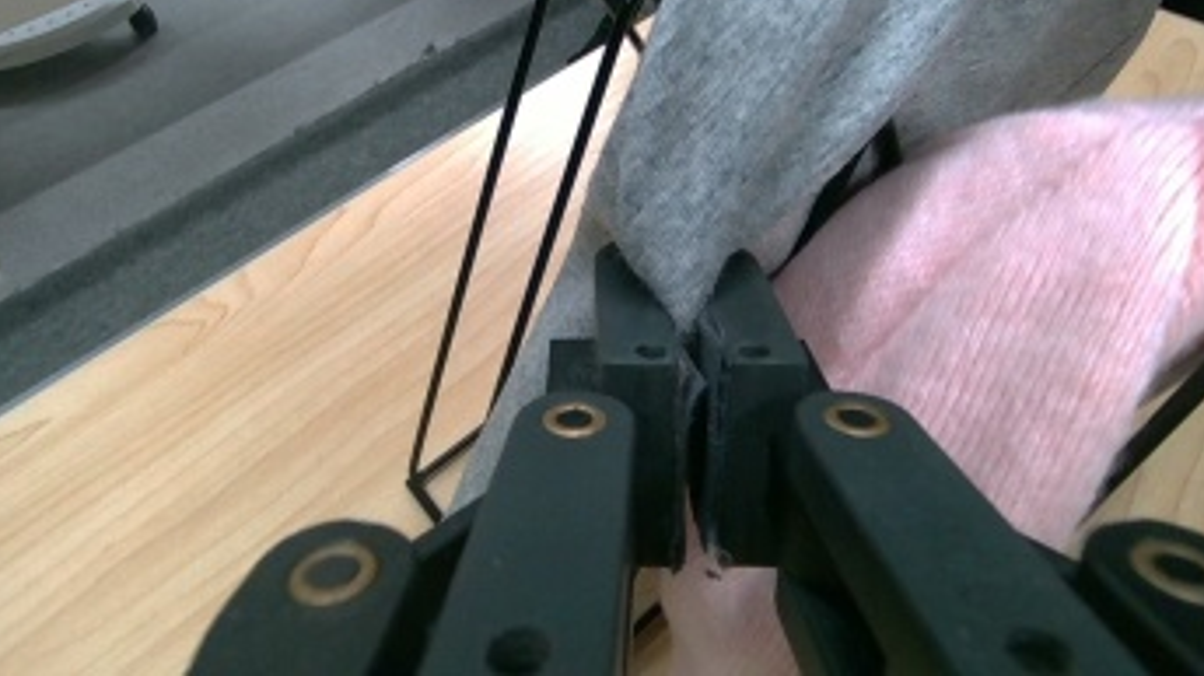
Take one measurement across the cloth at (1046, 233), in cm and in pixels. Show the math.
Real span: about 4.8 cm
Endpoints: (945, 142), (1182, 355)
Apparent span = sqrt((1182 - 945)^2 + (355 - 142)^2) = 319 px
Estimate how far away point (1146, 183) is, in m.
0.100
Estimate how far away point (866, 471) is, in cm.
6.3
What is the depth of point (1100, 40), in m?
0.159
